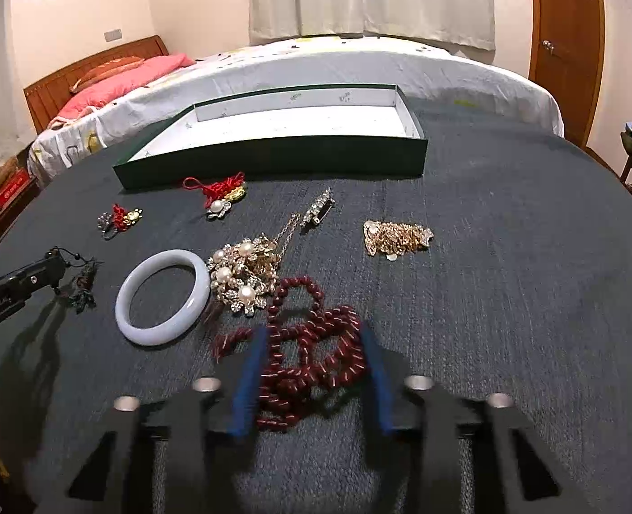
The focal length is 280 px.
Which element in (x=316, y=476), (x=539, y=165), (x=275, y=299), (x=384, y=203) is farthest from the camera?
(x=539, y=165)

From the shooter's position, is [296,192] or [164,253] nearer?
[164,253]

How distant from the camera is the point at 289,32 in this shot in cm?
143.1

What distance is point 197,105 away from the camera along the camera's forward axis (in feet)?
1.250

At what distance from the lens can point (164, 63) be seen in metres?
1.132

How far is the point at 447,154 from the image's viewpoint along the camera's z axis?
0.803 ft

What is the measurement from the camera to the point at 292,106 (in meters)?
0.372

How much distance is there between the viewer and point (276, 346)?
123mm

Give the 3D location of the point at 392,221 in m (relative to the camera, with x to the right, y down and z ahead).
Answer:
(0.051, -0.024, 0.180)

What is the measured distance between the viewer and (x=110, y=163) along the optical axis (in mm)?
363

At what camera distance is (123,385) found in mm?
112

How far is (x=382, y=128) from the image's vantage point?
0.292m

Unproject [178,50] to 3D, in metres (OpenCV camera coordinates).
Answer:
(-1.116, -1.703, 1.583)

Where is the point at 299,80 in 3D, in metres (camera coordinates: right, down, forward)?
(-0.036, -0.385, 0.515)

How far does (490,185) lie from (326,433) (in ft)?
0.750

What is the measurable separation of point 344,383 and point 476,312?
80 millimetres

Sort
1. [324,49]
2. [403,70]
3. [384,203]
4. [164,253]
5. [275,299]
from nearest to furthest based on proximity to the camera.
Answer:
[275,299], [164,253], [384,203], [403,70], [324,49]

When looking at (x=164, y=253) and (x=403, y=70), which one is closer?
(x=164, y=253)

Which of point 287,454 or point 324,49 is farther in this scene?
point 324,49

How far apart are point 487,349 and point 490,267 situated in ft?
0.185

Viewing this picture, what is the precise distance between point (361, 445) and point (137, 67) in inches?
71.53

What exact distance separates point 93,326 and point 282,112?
359 mm

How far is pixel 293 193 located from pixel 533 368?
201 millimetres
